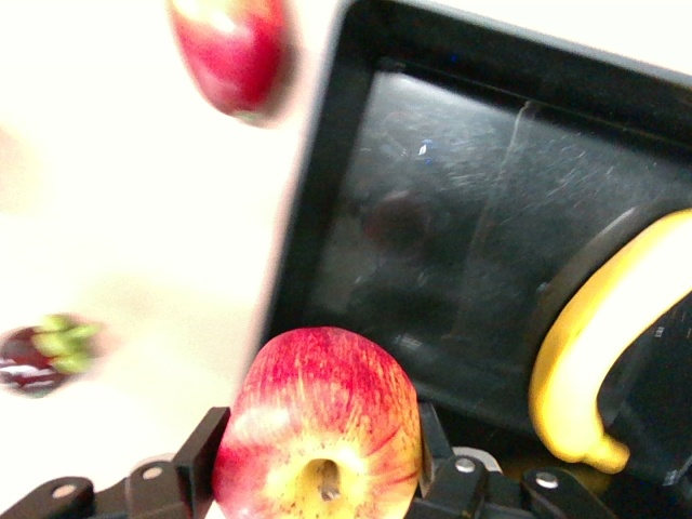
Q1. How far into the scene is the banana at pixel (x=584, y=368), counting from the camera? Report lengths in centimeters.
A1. 25.8 cm or so.

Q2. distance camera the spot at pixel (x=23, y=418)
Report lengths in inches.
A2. 16.3 in from the camera.

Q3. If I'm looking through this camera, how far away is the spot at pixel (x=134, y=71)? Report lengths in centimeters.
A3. Looks like 28.4 cm.

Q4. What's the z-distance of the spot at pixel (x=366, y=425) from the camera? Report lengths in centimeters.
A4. I'd say 13.0 cm.

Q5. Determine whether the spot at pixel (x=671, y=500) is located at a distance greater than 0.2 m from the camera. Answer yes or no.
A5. yes

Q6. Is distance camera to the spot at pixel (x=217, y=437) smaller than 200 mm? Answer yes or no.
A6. yes

